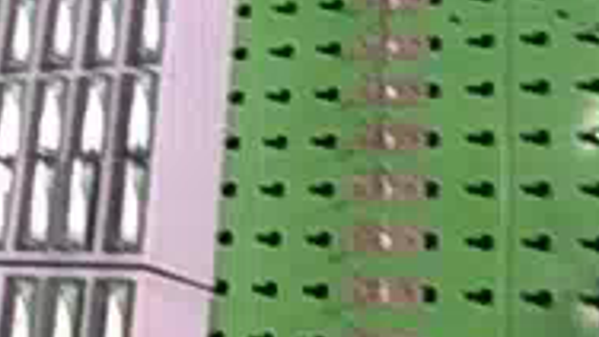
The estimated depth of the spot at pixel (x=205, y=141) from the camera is 26 in.
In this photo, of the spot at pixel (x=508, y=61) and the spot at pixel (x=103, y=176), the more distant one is the spot at pixel (x=508, y=61).
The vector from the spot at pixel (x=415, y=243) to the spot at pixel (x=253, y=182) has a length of 7 in.
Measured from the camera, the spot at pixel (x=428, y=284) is 25 in away.
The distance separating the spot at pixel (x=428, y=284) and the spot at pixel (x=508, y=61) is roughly 9 in.
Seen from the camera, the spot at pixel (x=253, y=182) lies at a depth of 28 in.
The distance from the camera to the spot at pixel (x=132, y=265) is 21 in.
